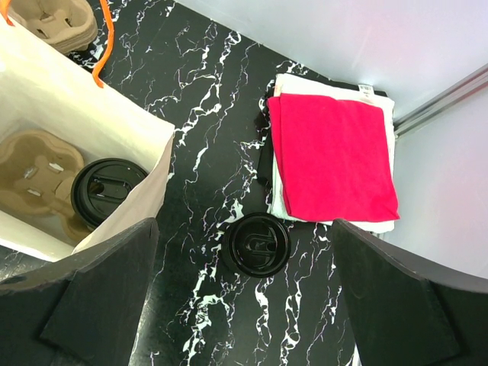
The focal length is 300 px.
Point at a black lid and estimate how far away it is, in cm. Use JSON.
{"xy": [104, 183], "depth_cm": 32.7}
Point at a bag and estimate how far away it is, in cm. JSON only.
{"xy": [48, 94], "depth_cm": 27.9}
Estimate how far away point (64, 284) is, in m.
0.073
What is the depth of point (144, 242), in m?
0.128
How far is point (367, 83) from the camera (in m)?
0.622
